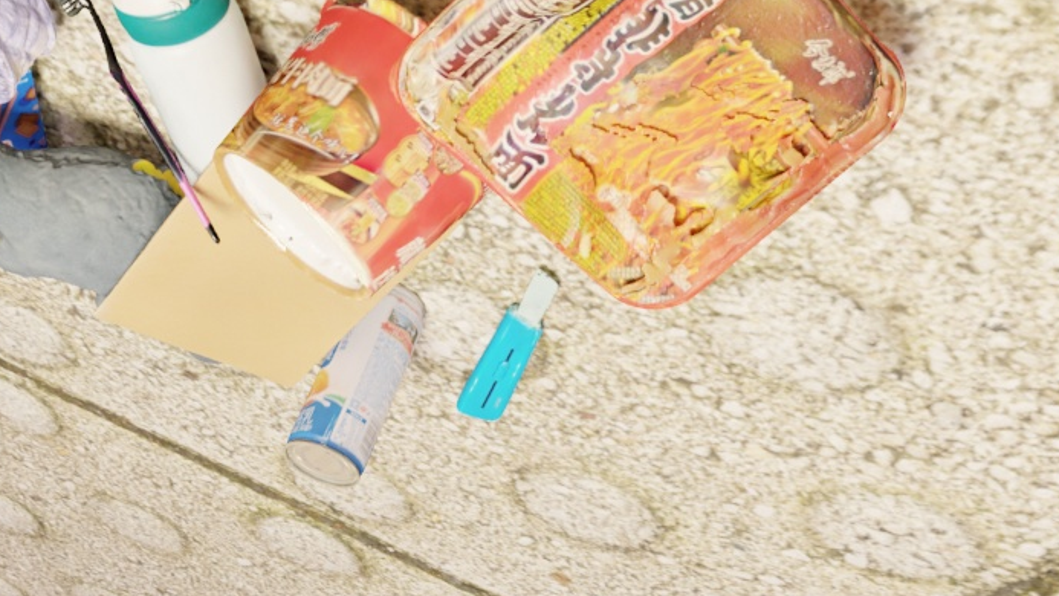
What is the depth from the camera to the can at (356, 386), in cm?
92.7
